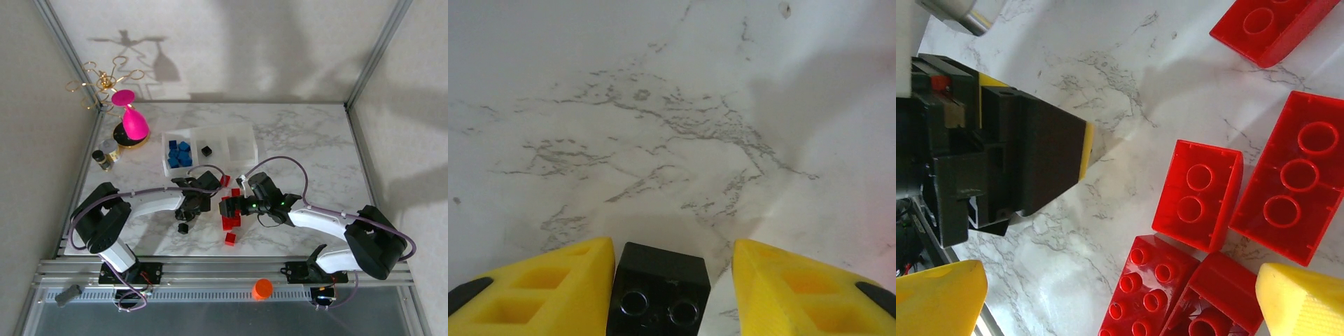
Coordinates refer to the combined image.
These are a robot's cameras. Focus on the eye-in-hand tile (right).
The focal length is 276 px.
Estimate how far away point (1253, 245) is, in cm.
13.3
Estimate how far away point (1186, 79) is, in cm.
16.7
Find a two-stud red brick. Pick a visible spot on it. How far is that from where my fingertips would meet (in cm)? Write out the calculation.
Where the fingertips would meet: at (1121, 276), depth: about 9.3 cm
Two-stud red brick: at (1197, 196), depth: about 13.2 cm
Ahead = object depth - fingertip depth = 13.2 - 9.3 = 3.9 cm
Right of the fingertips: about 3.7 cm
Down from the fingertips: about -2.3 cm
Total distance = sqrt(ahead^2 + right^2 + down^2) = sqrt(3.9^2 + 3.7^2 + (-2.3)^2) = 5.8 cm
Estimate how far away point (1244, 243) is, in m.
0.136
